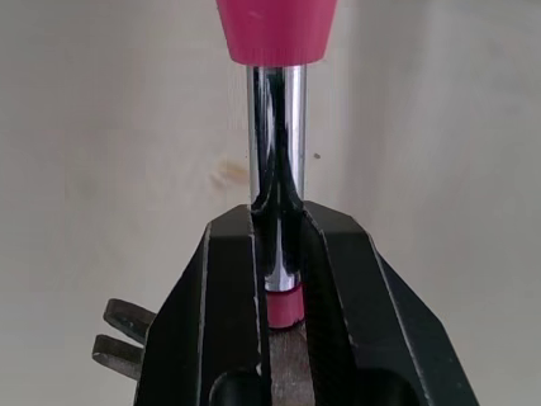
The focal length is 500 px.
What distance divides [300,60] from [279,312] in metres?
0.05

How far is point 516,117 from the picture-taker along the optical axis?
0.17m

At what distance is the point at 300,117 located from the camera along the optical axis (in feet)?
0.30

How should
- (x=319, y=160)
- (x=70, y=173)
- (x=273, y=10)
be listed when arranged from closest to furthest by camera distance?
(x=273, y=10), (x=70, y=173), (x=319, y=160)

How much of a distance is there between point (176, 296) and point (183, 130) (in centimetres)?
8.3

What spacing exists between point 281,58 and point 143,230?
0.08 m

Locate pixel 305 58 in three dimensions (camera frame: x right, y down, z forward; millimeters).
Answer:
(6, -24, 83)

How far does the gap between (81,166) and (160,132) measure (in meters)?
0.02

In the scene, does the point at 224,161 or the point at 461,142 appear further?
the point at 461,142

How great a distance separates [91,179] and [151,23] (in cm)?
4.8

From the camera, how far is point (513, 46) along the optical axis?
0.561 ft

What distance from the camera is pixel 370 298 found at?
0.222ft

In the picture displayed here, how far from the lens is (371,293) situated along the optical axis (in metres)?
0.07

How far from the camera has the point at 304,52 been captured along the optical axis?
0.08m

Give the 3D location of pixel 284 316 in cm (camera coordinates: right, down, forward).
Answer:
(0.3, 2.2, 9.8)

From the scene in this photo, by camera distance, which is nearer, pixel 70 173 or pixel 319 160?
pixel 70 173

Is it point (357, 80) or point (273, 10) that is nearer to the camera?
point (273, 10)

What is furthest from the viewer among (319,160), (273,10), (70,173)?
(319,160)

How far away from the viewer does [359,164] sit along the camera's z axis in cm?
16.1

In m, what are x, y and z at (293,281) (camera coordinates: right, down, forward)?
(0.004, 0.015, 0.097)

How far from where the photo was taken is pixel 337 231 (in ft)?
0.27

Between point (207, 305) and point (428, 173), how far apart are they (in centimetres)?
12.0

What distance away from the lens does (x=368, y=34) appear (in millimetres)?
157
